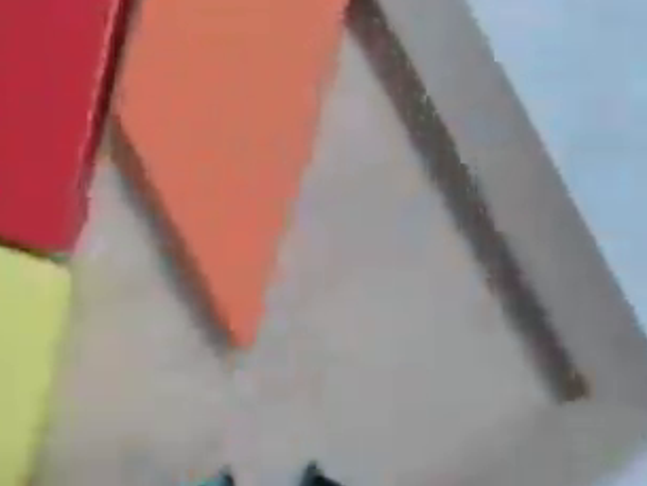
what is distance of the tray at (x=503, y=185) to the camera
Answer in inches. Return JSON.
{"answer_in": 5.1}
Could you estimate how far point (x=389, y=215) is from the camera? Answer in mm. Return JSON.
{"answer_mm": 131}
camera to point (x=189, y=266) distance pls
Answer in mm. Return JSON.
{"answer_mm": 130}
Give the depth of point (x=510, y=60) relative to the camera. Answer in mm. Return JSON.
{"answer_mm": 133}
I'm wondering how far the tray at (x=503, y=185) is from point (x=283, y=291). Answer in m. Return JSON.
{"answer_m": 0.033}
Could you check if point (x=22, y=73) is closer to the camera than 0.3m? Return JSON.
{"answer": true}
